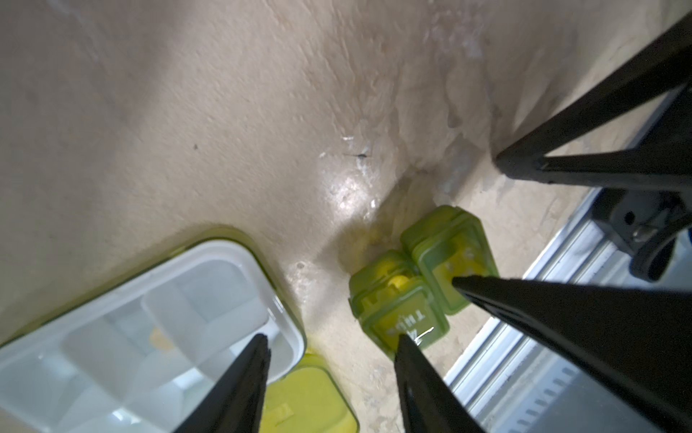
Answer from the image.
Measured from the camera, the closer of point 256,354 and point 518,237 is point 256,354.
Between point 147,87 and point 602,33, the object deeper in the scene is point 602,33.
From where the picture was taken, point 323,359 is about 13 cm away.
